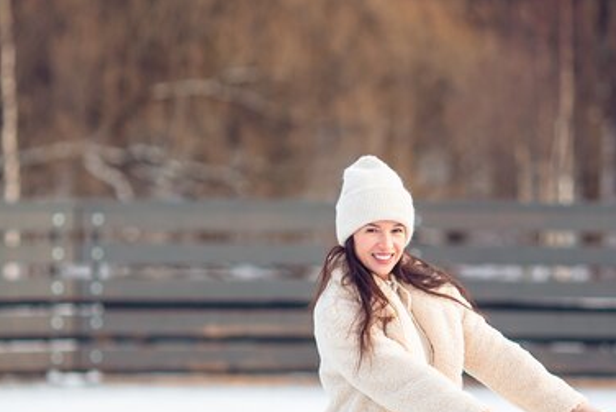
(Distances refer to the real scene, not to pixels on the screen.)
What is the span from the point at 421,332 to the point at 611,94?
5052 centimetres

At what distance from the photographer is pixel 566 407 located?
806 centimetres

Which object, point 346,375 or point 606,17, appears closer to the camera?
point 346,375

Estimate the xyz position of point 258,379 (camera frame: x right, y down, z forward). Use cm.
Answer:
(-35, 122, 2414)

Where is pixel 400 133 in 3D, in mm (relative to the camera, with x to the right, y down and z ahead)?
(1059, -824, 39317)

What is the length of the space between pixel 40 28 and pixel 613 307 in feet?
43.6

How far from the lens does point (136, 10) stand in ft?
119

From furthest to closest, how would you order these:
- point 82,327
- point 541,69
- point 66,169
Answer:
point 541,69
point 66,169
point 82,327

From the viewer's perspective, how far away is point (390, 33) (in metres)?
38.2

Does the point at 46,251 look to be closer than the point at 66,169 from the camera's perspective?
Yes

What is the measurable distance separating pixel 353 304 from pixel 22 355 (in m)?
15.8

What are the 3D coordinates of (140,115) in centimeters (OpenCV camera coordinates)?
(-179, -96, 3663)

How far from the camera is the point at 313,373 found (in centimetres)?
2382

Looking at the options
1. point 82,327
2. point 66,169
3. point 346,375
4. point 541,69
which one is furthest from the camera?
point 541,69

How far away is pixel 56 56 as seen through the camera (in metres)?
35.6

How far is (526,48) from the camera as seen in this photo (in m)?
58.2

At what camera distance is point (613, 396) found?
22609 millimetres

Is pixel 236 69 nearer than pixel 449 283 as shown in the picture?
No

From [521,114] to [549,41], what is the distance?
7.76 meters

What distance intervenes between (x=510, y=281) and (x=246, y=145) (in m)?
13.8

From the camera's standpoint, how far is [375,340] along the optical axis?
25.3 ft

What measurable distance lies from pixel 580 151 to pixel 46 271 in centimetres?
1512

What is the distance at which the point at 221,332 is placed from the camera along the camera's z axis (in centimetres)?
2367
